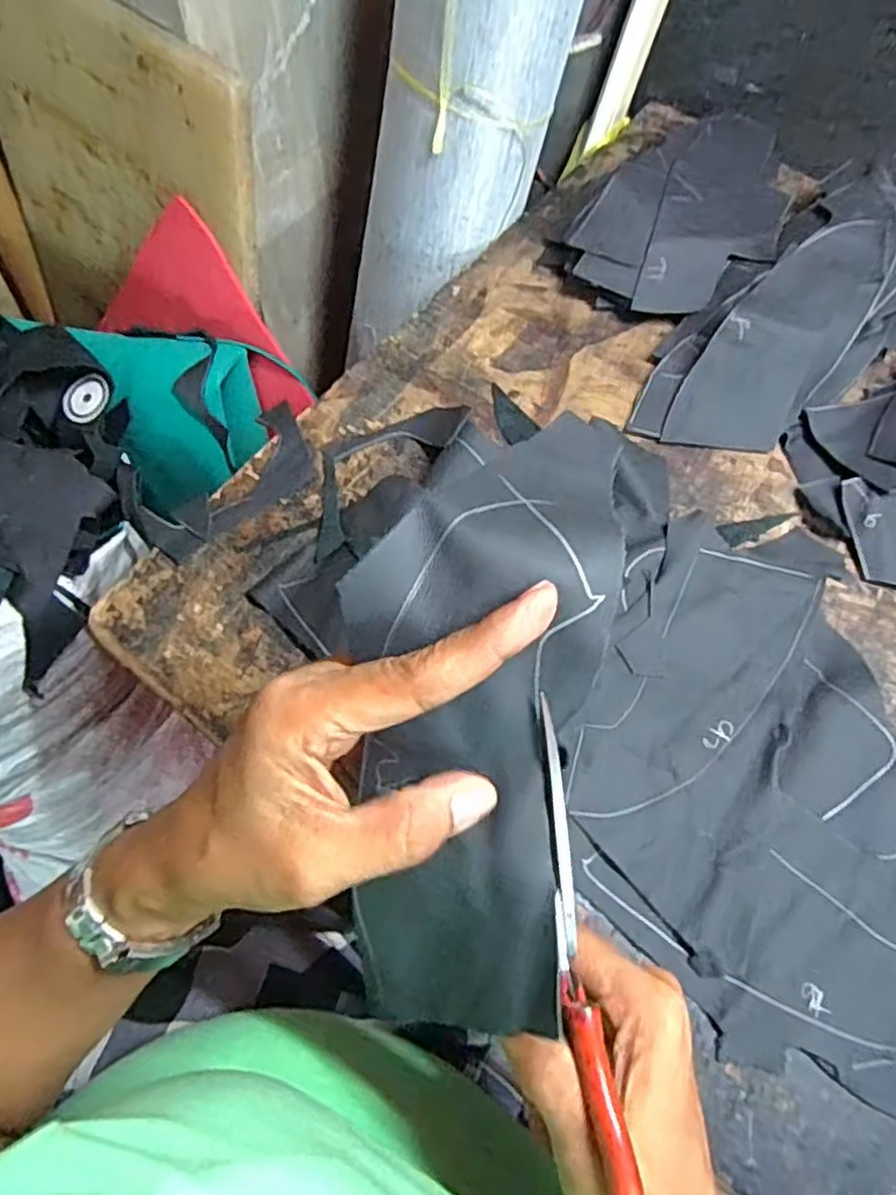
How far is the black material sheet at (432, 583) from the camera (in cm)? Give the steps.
Edges: (570, 417), (491, 1036)
Real span: about 20.6 cm
Span in pixels = sqrt((570 - 491)^2 + (1036 - 417)^2) = 624 px
Focal length: about 700 px
Distance from the camera = focal length * real span / span in pixels = 700 * 20.6 / 624 = 23.1 cm
